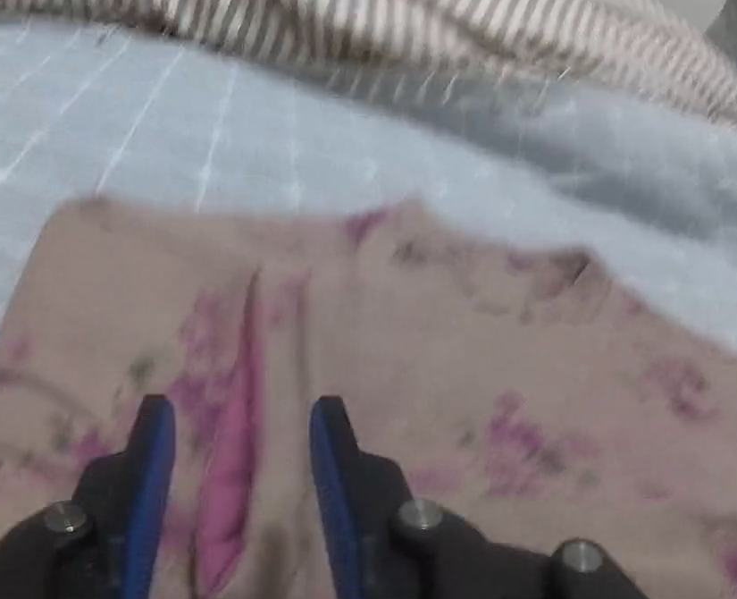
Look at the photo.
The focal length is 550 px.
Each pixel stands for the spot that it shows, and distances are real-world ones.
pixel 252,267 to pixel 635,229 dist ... 58.6 cm
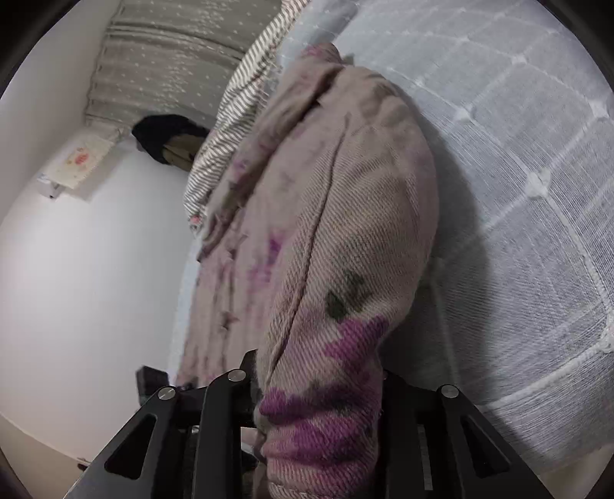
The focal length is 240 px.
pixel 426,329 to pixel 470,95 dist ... 13.7 cm
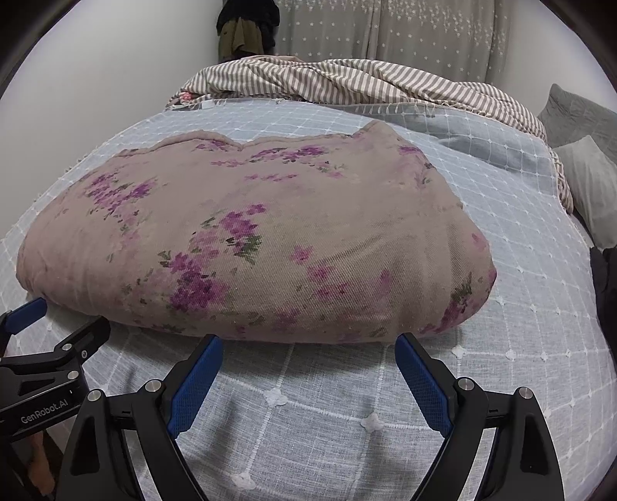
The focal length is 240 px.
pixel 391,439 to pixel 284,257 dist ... 15.3 cm
